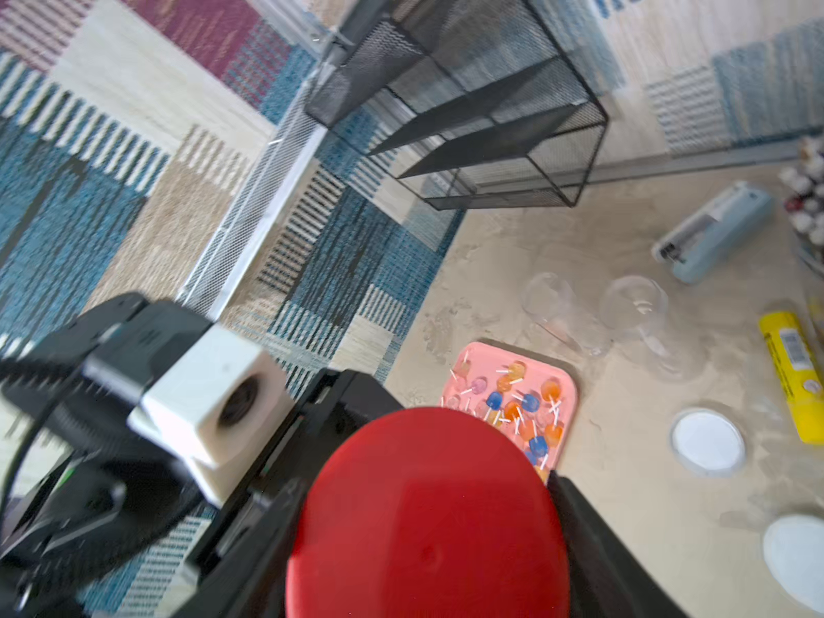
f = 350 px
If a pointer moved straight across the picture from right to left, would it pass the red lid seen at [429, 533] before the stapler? no
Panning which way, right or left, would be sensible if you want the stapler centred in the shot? right
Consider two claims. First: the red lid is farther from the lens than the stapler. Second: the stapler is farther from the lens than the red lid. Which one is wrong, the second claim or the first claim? the first claim
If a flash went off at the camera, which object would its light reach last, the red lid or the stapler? the stapler
